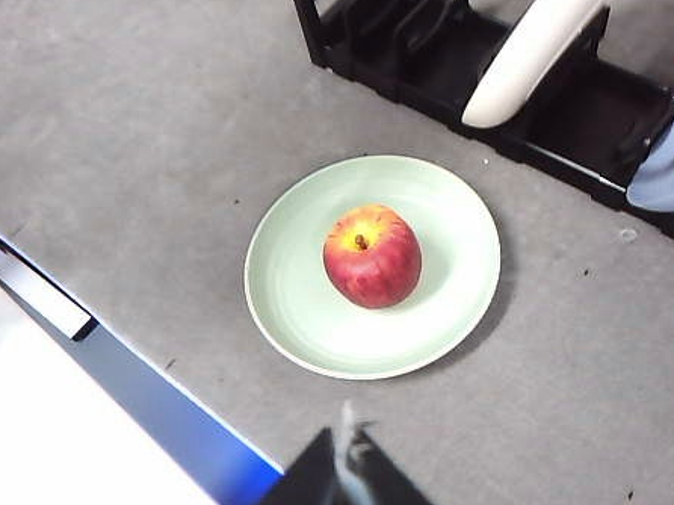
### With a single light equally far from each, which of the pale mint-green plate at (334, 337) or the apple would shade a bigger patch of the surface behind it? Answer in JSON.
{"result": "the pale mint-green plate"}

### Should the robot plan a wider path for the apple than for the pale mint-green plate at (334, 337)? Answer in JSON.
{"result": "no"}

